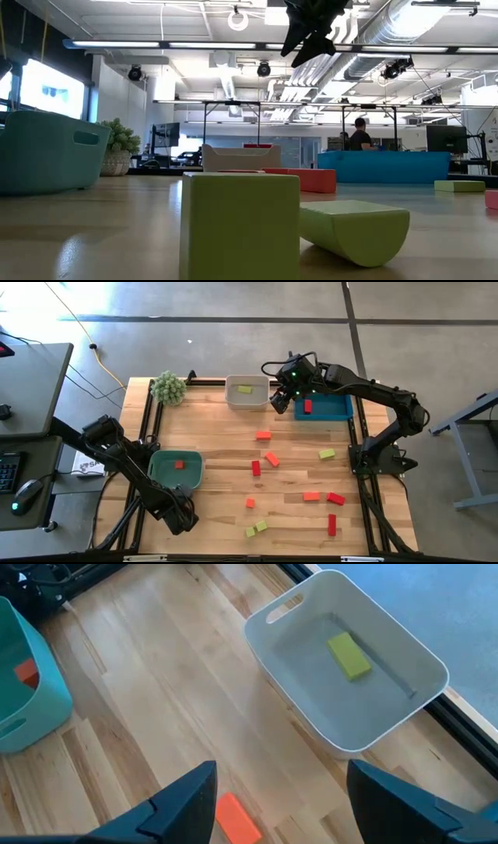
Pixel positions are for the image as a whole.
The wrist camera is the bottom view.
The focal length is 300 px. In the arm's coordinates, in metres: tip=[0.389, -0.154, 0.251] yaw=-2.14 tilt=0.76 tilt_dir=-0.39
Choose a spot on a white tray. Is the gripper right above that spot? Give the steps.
White tray: pixel (316, 684)
Spot straight below the gripper: (303, 821)
Error right in the picture ≈ 0.025 m
Error up in the picture ≈ 0.170 m
Picture right, in the arm's axes = (cos(yaw), sin(yaw)) = (cos(-2.14), sin(-2.14)) = (-0.539, -0.842)
Picture up, in the arm's axes = (-sin(yaw), cos(yaw)) = (0.842, -0.539)
Move = error right * picture right + error up * picture up = 0.025 * (-0.539, -0.842) + 0.170 * (0.842, -0.539) = (0.130, -0.113) m
Target = tip + move = (0.389, -0.154) + (0.130, -0.113) = (0.519, -0.267) m
Length of the move = sqrt(0.130^2 + (-0.113)^2) = 0.172 m
Lined up (within 0.02 m)? 0.172 >= 0.02, so no
